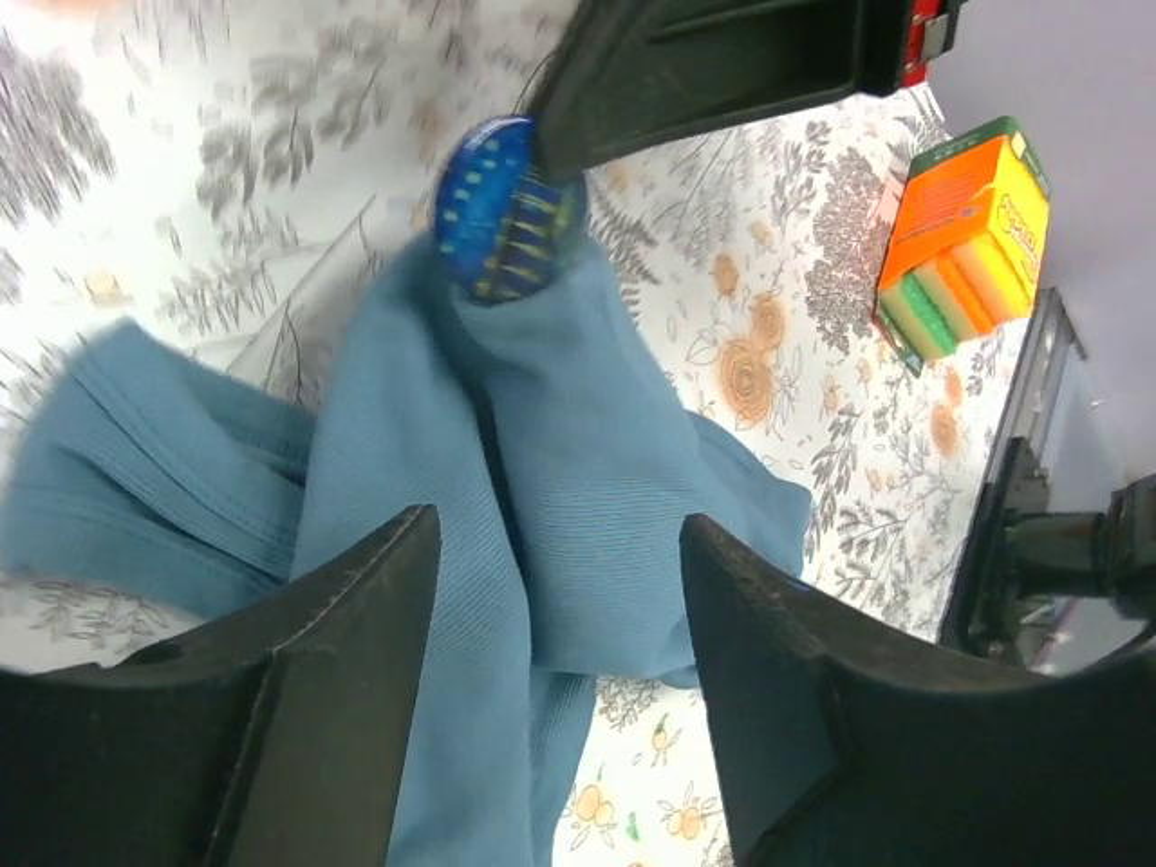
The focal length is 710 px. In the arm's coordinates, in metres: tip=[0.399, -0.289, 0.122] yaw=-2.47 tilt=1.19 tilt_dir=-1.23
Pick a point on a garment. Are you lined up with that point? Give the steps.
Garment: pixel (167, 483)
Going straight down, the gripper lands at: (352, 544)
Gap right in the picture ~ -0.058 m
Gap up in the picture ~ 0.013 m
Picture right, in the arm's axes = (cos(yaw), sin(yaw)) = (cos(-2.47), sin(-2.47)) = (-0.783, -0.622)
Picture up, in the arm's axes = (-sin(yaw), cos(yaw)) = (0.622, -0.783)
Move = gap right * picture right + gap up * picture up = -0.058 * (-0.783, -0.622) + 0.013 * (0.622, -0.783) = (0.054, 0.026) m
Target = tip + move = (0.399, -0.289) + (0.054, 0.026) = (0.453, -0.263) m
Distance to move = sqrt(0.054**2 + 0.026**2) = 0.060 m
Lined up (within 0.02 m)? 0.060 >= 0.02, so no
